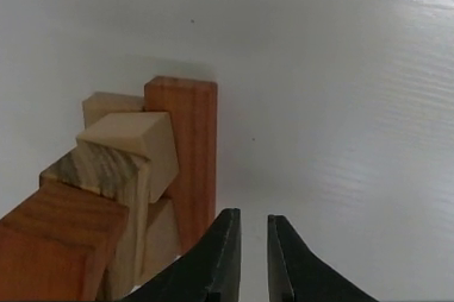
After img = np.fliplr(img), which side of the grained block at (53, 246) is the smooth reddish-brown rectangular wood block at (191, 100) on, right or left? -> Left
Spin the picture half a turn in its own plane. Which side of the grained block at (53, 246) is the smooth reddish-brown rectangular wood block at (191, 100) on then, right or left? -> Left
Using a camera frame where z increases straight out from the lens, is the z value of the smooth reddish-brown rectangular wood block at (191, 100) smaller than that of the grained block at (53, 246)? -> No
Applying a synthetic depth-of-field filter focused right near the lens, which would lose more detail, the grained block at (53, 246) or the smooth reddish-brown rectangular wood block at (191, 100)? -> The smooth reddish-brown rectangular wood block
Which of the smooth reddish-brown rectangular wood block at (191, 100) or the grained block at (53, 246) survives longer if the picture is cropped downward from its top? -> The grained block
